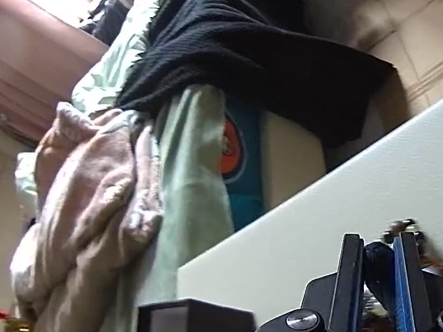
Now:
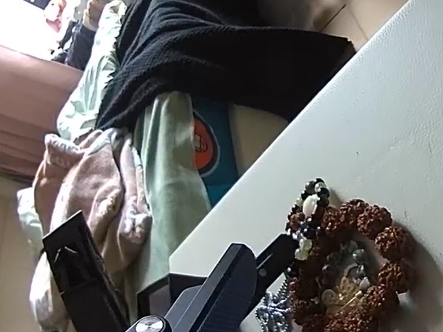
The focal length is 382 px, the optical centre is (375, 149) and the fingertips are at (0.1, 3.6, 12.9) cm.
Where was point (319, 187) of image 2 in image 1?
[413, 230]
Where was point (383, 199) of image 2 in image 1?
out of view
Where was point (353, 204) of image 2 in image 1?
out of view
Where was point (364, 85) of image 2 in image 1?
out of view
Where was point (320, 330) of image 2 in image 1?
out of view
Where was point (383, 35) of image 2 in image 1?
out of view
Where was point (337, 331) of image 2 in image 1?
out of view
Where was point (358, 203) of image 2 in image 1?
out of view
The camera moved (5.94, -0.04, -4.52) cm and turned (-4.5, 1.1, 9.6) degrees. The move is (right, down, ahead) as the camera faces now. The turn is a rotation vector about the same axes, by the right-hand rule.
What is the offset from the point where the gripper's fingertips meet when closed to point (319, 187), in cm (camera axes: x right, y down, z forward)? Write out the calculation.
In image 1: (413, 230)
Lens distortion: small
Corrected for the turn = (413, 230) rotated by (4.5, -1.1, -9.6) degrees = (415, 192)
Parallax in x = 415 - 319 = 96 px
Pixels from centre = 415 - 375 = 40 px
Depth = (focal length · move right - pixels from centre · move ahead) / parallax = (382 · 5.94 - 40 · (-4.52)) / 96 = (2269.08 - (-180.8)) / 96 = 2449.88 / 96 = 25.5 cm
Right of the camera = (x - centre x) · depth / focal length = (319 - 375) · 25.5 / 382 = -3.7 cm
Down from the camera = (y - centre y) · depth / focal length = (187 - 149) · 25.5 / 382 = 2.5 cm
Offset = (right, down, depth) - fingertips = (-3.7, 2.5, 25.5) - (0.1, 3.6, 12.9) = (-3.8, -1.1, 12.6) cm
Between the fingers? no
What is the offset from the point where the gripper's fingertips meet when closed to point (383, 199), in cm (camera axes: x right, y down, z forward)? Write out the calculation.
In image 1: out of view, so can't triangulate
Estimated depth ≈ 22.9 cm
Right of the camera = (x - centre x) · depth / focal length = (383 - 375) · 22.9 / 382 = 0.5 cm
Down from the camera = (y - centre y) · depth / focal length = (199 - 149) · 22.9 / 382 = 3.0 cm
Offset = (right, down, depth) - fingertips = (0.5, 3.0, 22.9) - (0.1, 3.6, 12.9) = (0.4, -0.6, 10.0) cm
Between the fingers? no
